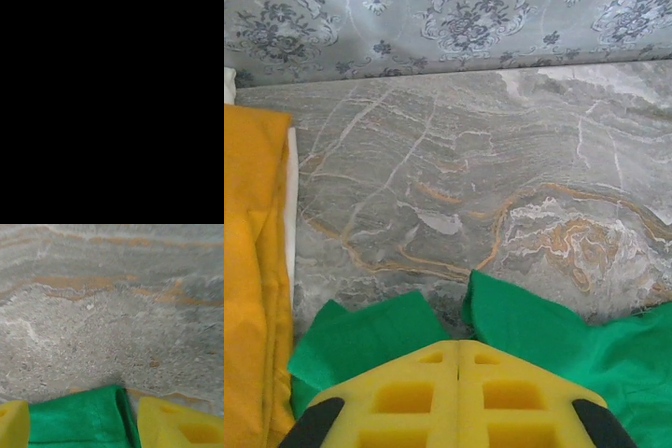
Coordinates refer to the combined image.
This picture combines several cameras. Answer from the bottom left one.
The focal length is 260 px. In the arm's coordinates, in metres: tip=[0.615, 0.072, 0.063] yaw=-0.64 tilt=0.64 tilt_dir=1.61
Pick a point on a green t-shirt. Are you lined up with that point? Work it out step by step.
Green t-shirt: at (80, 433)
Going straight down, the gripper lands at: (114, 388)
Error right in the image ≈ -0.019 m
Error up in the image ≈ -0.024 m
Image right, in the arm's axes = (cos(yaw), sin(yaw)) = (cos(-0.64), sin(-0.64)) = (0.802, -0.597)
Image up, in the arm's axes = (-sin(yaw), cos(yaw)) = (0.597, 0.802)
Move = error right × image right + error up × image up = -0.019 × (0.802, -0.597) + (-0.024) × (0.597, 0.802) = (-0.030, -0.008) m
Target = tip + move = (0.615, 0.072) + (-0.030, -0.008) = (0.585, 0.064) m
Distance to move = √((-0.030)² + (-0.008)²) = 0.031 m
Lined up (within 0.02 m)? 0.031 ≥ 0.02, so no
